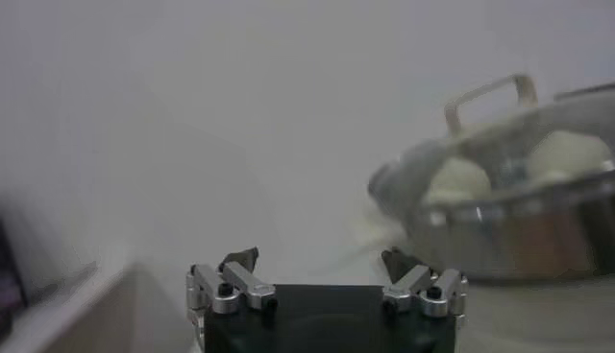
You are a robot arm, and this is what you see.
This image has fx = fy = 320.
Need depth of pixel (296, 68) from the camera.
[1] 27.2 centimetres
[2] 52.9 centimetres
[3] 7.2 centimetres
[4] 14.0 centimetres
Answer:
2
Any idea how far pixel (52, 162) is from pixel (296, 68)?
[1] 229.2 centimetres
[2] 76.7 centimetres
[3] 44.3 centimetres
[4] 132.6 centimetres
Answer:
3
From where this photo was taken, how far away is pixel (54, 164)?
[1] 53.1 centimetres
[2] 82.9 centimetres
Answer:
1
